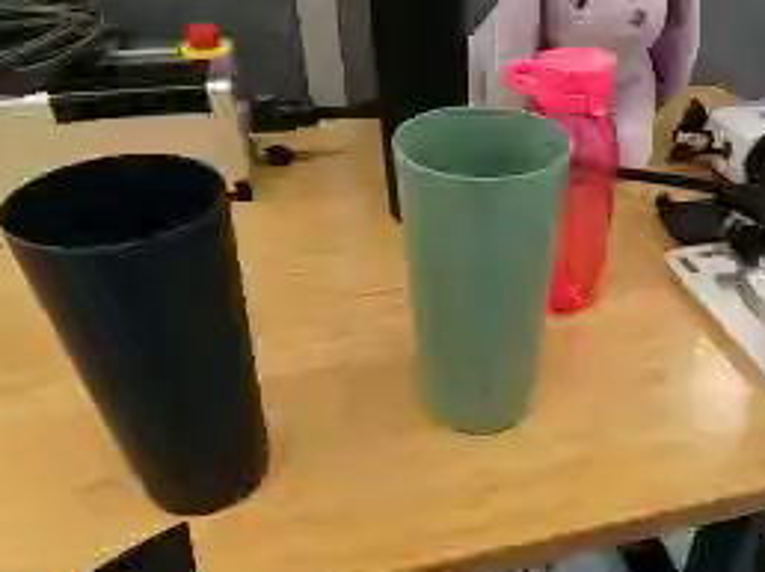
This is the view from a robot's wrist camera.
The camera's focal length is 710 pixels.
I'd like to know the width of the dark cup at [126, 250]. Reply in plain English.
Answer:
A grasp on the dark cup at [126, 250] requires a jaw opening of about 0.078 m.
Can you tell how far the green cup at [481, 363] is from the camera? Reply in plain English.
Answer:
The green cup at [481, 363] lies at roughly 0.385 m from the camera.
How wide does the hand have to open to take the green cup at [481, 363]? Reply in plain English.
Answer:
The true width of the green cup at [481, 363] is 0.070 m.
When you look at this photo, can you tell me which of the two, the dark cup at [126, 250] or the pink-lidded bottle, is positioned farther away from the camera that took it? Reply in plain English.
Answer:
Of the dark cup at [126, 250] and the pink-lidded bottle, the more remote from the camera is the pink-lidded bottle.
